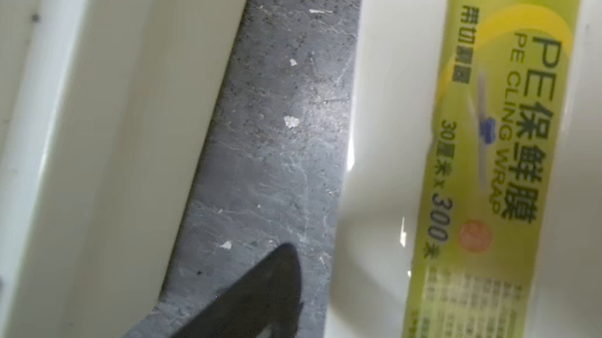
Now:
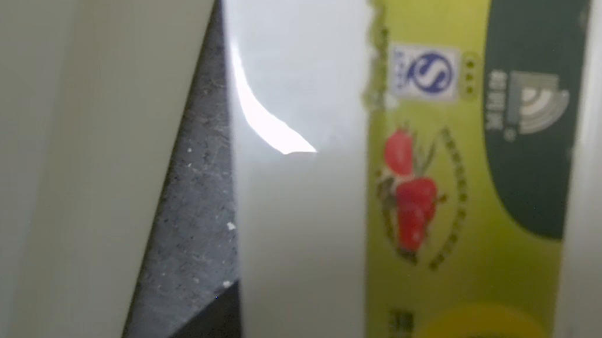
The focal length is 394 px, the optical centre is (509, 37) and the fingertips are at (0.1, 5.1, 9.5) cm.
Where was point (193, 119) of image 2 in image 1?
out of view
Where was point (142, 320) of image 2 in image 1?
[213, 158]
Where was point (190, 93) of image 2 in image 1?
out of view
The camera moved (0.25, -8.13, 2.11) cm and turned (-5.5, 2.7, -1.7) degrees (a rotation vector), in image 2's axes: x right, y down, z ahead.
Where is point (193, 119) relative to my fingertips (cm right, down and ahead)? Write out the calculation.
In image 1: out of view, so can't triangulate
Estimated depth ≈ 15.2 cm
Right of the camera ≈ -12.2 cm
Down from the camera ≈ 3.0 cm
From the fingertips = (right, down, depth) - fingertips = (-12.2, 3.0, 15.2) - (0.1, 5.1, 9.5) = (-12.3, -2.1, 5.7) cm
Between the fingers? no
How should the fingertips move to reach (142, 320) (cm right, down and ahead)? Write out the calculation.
In image 1: (213, 158)
Lens distortion: small
Corrected for the turn = (213, 158) rotated by (5.5, -2.7, 1.7) degrees = (187, 112)
Parallax in y = 112 - 320 = -208 px
Pixels from centre = 112 - 37 = 75 px
Depth = (focal length * move down - pixels from centre * move ahead) / parallax = (394 * (-8.13) - 75 * 2.11) / (-208) = (-3203.22 - 158.25) / (-208) = -3361.47 / (-208) = 16.2 cm
Right of the camera ≈ -15.1 cm
Down from the camera ≈ 10.9 cm
From the fingertips = (right, down, depth) - fingertips = (-15.1, 10.9, 16.2) - (0.1, 5.1, 9.5) = (-15.2, 5.8, 6.7) cm
Between the fingers? no
